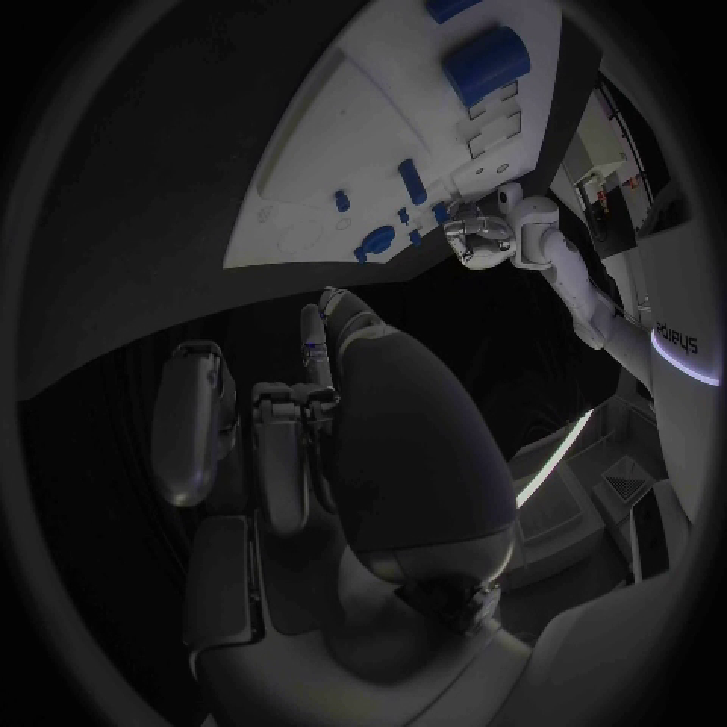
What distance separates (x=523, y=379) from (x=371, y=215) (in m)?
1.14

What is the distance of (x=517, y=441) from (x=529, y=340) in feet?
1.61

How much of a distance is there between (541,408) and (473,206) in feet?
3.88

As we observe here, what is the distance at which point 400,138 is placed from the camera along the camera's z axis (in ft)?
0.43

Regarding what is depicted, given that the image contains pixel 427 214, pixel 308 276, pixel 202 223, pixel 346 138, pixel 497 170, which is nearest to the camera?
pixel 346 138

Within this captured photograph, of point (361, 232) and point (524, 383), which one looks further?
point (524, 383)

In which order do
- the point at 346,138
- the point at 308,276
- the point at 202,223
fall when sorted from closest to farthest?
the point at 346,138, the point at 202,223, the point at 308,276

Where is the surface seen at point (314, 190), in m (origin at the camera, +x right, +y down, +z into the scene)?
(-0.041, -0.125, 0.156)

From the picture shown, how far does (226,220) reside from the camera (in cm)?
15.4

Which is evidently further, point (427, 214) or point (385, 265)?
point (385, 265)

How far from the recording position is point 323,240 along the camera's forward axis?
0.27m

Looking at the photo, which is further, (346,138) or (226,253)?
(226,253)

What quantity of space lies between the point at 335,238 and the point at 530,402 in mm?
1277

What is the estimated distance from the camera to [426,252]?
55.5 cm

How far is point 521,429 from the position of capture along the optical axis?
0.96 meters

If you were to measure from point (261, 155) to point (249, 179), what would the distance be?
0.02 m

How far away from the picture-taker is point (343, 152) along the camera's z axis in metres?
0.13

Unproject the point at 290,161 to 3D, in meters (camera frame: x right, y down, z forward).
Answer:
(-0.051, -0.118, 0.115)

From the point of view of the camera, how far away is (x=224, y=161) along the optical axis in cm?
10.2

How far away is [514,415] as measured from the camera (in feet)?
3.12

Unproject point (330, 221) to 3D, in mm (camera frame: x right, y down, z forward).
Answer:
(-38, -146, 237)

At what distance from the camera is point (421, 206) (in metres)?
0.27

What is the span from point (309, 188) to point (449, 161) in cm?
18.0
